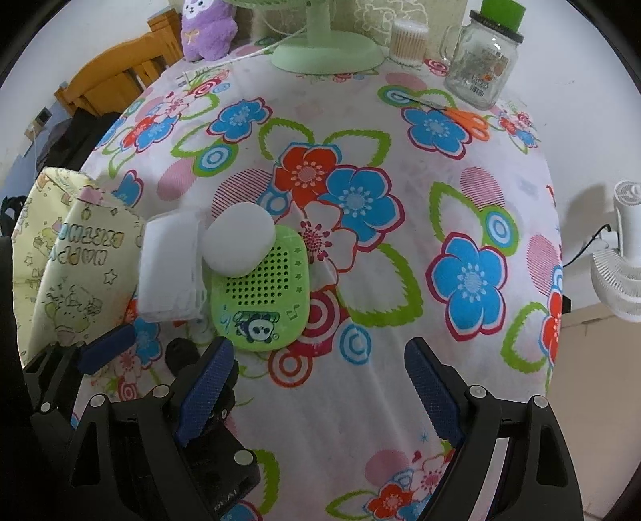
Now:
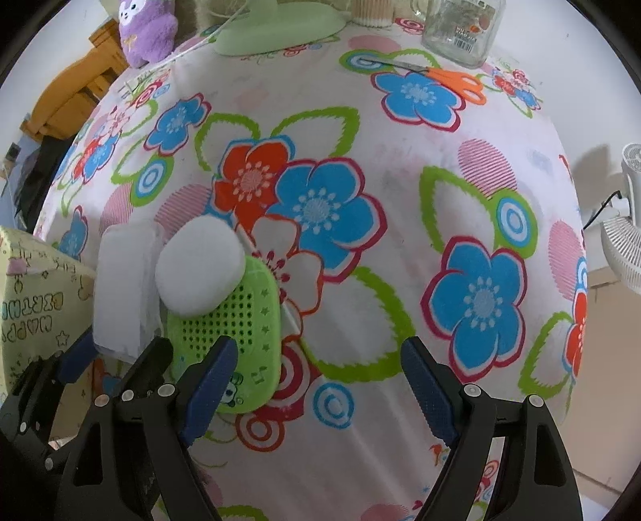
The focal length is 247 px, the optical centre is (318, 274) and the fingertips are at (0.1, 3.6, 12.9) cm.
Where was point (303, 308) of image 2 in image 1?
[339, 267]
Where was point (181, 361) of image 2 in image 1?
[223, 310]
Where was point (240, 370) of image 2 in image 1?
[278, 309]
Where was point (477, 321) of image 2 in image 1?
[467, 294]
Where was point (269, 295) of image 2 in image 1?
[301, 252]
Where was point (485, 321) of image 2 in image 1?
[473, 295]
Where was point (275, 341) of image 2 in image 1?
[306, 286]
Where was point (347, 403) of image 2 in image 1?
[367, 343]
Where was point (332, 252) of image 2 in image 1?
[364, 230]
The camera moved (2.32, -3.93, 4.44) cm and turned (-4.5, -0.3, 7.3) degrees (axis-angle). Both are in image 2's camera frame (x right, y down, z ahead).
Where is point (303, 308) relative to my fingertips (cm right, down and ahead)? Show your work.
Match in image 1: (339, 267)
Lens distortion: small
Corrected for the turn = (339, 267) rotated by (4.5, 0.3, -7.3) degrees = (338, 245)
Shift in y = 245 - 308 = -63 px
Pixels from centre = 245 - 274 = -29 px
Depth = (focal length * move down - pixels from centre * move ahead) / shift = (247 * (-3.93) - (-29) * 4.44) / (-63) = (-970.71 - (-128.76)) / (-63) = -841.95 / (-63) = 13.4 cm
Right of the camera = (x - centre x) * depth / focal length = (303 - 318) * 13.4 / 247 = -0.8 cm
Down from the camera = (y - centre y) * depth / focal length = (308 - 274) * 13.4 / 247 = 1.8 cm
From the fingertips = (right, down, depth) - fingertips = (-0.8, 1.8, 13.4) - (0.1, 3.6, 12.9) = (-0.9, -1.8, 0.5) cm
Between the fingers? maybe
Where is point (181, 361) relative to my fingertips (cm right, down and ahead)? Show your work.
Match in image 1: (223, 310)
Lens distortion: too large to triangulate
Depth ~ 12.4 cm
Right of the camera ~ -8.1 cm
Down from the camera ~ 5.2 cm
From the fingertips = (right, down, depth) - fingertips = (-8.1, 5.2, 12.4) - (0.1, 3.6, 12.9) = (-8.2, 1.6, -0.5) cm
Between the fingers? no
